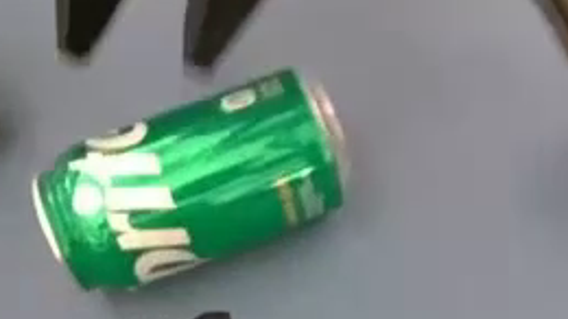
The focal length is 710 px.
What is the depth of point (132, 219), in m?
0.273
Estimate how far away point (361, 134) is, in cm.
36.5
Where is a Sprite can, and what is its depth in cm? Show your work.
Location: (186, 188)
Opposite edges: (48, 237), (340, 132)
Size in pixels = √((340 - 48)² + (237 - 132)²) = 310 px
True size ≈ 12.3 cm
Depth = focal length · true size / size in pixels = 710 · 12.3 / 310 = 28.2 cm
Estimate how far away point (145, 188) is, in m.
0.273
